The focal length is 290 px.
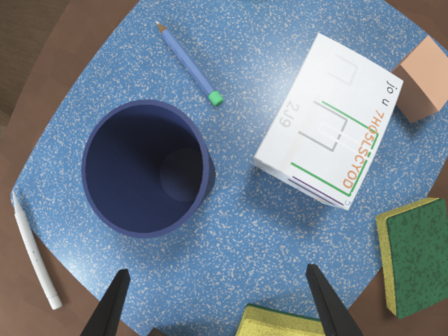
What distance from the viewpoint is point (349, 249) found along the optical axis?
236 millimetres

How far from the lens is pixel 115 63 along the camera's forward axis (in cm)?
27.2

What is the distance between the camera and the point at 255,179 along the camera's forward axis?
0.817 feet

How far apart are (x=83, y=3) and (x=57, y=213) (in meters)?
0.250

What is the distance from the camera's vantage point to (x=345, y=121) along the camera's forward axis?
0.171 m

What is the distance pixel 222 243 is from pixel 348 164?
5.19 inches

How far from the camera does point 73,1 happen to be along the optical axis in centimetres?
28.6

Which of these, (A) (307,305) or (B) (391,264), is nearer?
(B) (391,264)

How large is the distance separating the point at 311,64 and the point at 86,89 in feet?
0.740

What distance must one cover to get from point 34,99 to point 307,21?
0.314m

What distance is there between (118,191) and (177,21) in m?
0.188

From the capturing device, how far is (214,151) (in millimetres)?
255

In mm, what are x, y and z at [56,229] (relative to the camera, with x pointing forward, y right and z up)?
(269, -179, -68)

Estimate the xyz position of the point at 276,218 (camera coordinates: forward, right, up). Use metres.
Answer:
(0.245, 0.046, -0.043)

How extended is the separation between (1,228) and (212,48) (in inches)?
12.86

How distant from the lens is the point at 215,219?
251 mm

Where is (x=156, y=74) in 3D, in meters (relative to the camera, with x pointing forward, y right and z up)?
(0.265, -0.066, 0.091)

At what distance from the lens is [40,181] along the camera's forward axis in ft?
0.900

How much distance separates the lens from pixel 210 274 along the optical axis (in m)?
0.249
